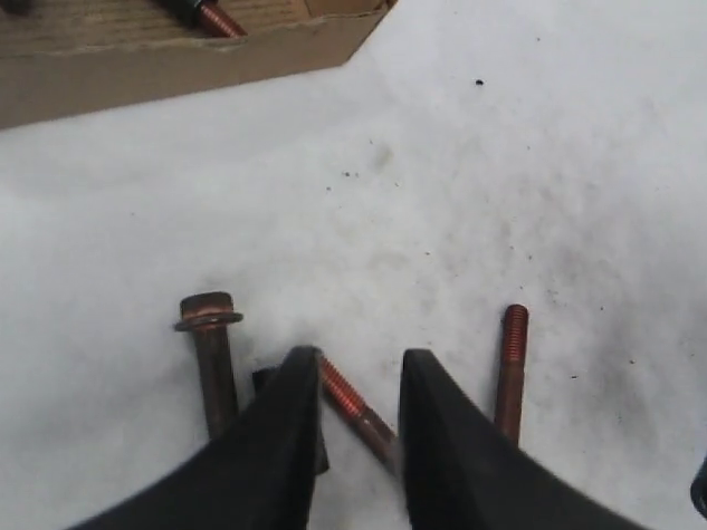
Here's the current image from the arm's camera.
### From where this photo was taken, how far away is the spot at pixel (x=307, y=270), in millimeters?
Somewhere near 203 mm.

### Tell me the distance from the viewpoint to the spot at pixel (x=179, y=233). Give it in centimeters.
Somewhere near 18.5 cm.

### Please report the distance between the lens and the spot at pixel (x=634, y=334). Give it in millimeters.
Somewhere near 280 mm.

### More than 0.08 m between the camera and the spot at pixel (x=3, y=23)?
yes

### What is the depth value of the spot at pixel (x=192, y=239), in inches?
It's about 7.3 in away.

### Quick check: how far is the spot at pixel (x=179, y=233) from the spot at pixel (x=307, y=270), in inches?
Roughly 1.9 in.

